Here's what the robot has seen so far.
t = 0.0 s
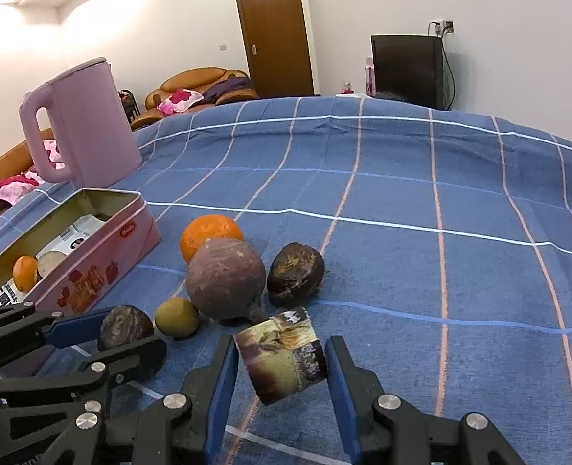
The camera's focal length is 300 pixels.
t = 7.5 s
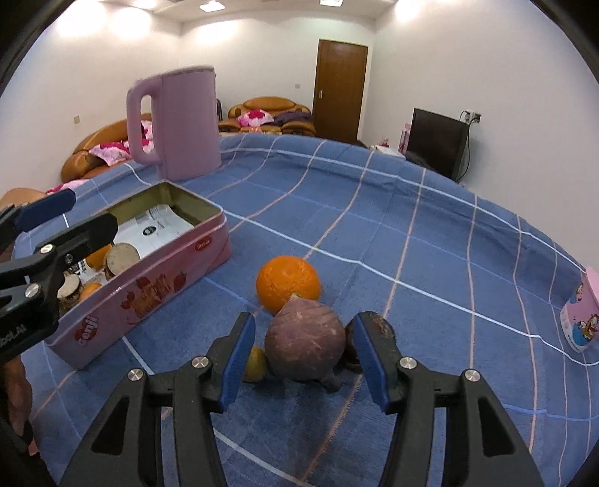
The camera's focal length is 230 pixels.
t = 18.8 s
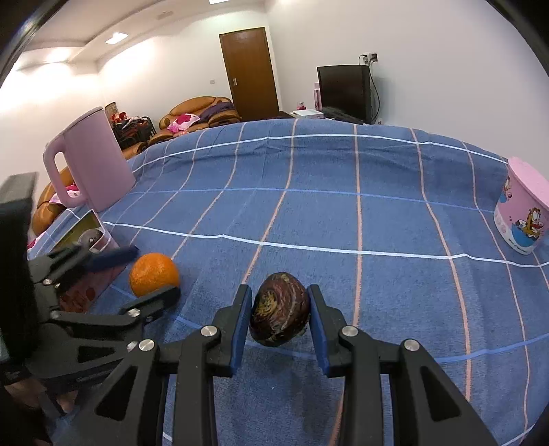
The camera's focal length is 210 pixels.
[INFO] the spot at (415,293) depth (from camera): 13.0 cm
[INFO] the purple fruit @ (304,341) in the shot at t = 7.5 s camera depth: 10.6 cm
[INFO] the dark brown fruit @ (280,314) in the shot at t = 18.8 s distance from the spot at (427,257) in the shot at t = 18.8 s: 14.2 cm
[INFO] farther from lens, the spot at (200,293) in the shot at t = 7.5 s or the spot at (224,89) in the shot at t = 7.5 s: the spot at (224,89) in the shot at t = 7.5 s
